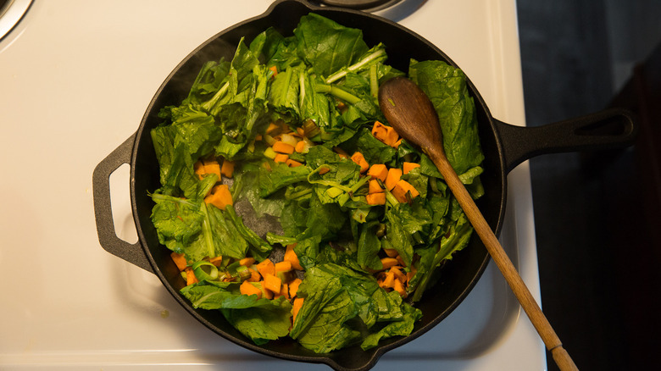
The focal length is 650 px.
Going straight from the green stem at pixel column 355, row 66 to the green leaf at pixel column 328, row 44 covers 3.1 cm.
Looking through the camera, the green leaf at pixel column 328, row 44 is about 57.9 cm away.
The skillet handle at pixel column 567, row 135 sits 51.9 cm from the camera.
